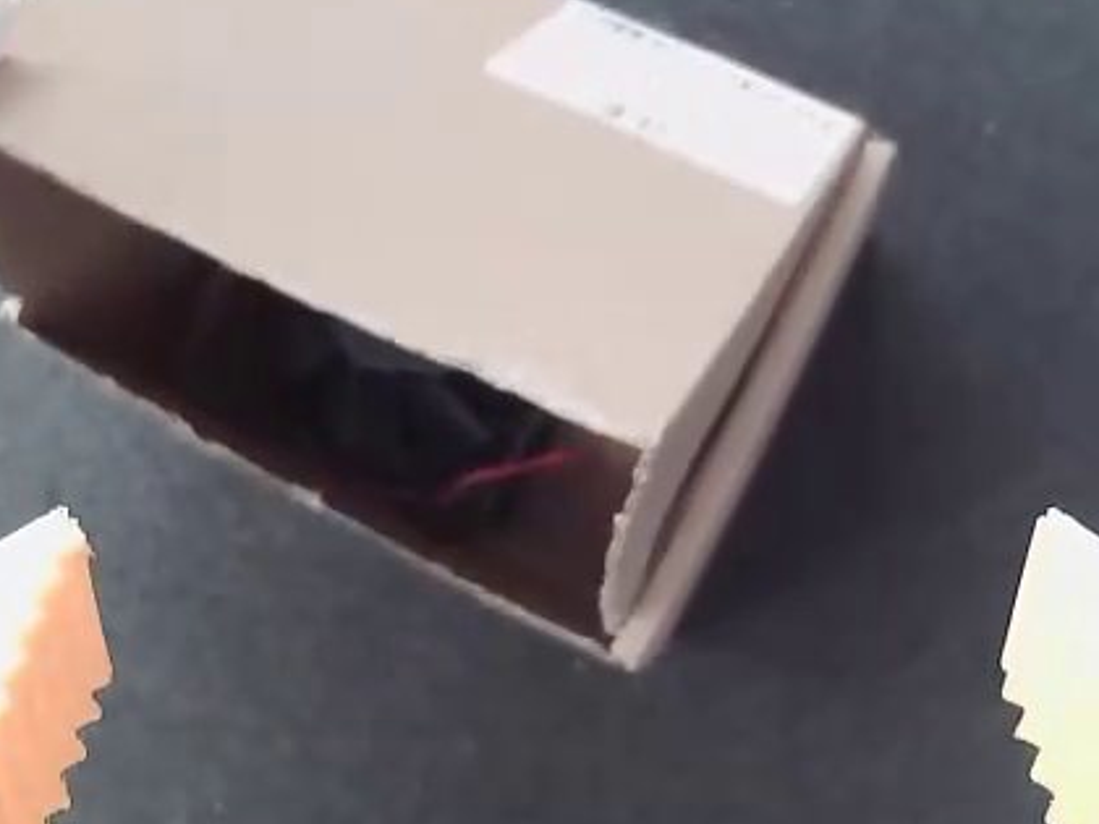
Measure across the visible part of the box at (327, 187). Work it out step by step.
True span ≈ 18.7 cm
Edge pixels: (18, 33), (776, 412)
Span in pixels = sqrt((776 - 18)^2 + (412 - 33)^2) = 847 px
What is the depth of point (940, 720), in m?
0.37
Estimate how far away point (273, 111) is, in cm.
27.9
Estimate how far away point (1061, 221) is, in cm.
38.2
